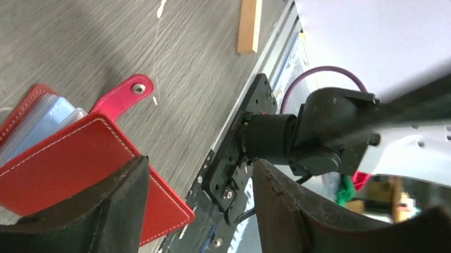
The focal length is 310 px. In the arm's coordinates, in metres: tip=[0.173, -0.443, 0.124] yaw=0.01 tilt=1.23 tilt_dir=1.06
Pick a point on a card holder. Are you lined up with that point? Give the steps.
Card holder: at (77, 156)
Where the gripper would land if it went straight down: (73, 160)
Error right in the image: about -0.030 m
Error up in the image: about 0.002 m
Image right, in the arm's axes = (cos(yaw), sin(yaw)) = (cos(0.01), sin(0.01)) = (1.000, 0.010)
Image up, in the arm's axes = (-sin(yaw), cos(yaw)) = (-0.010, 1.000)
Move = error right * image right + error up * image up = -0.030 * (1.000, 0.010) + 0.002 * (-0.010, 1.000) = (-0.030, 0.002) m
Target = tip + move = (0.173, -0.443) + (-0.030, 0.002) = (0.143, -0.441) m
Length of the move = sqrt((-0.030)^2 + 0.002^2) = 0.030 m
Lined up (within 0.02 m)? 0.030 >= 0.02, so no
